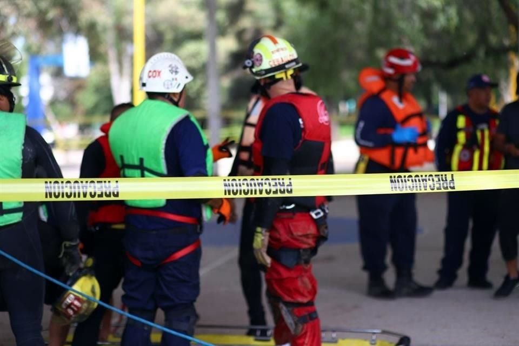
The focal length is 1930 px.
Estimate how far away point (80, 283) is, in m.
10.391
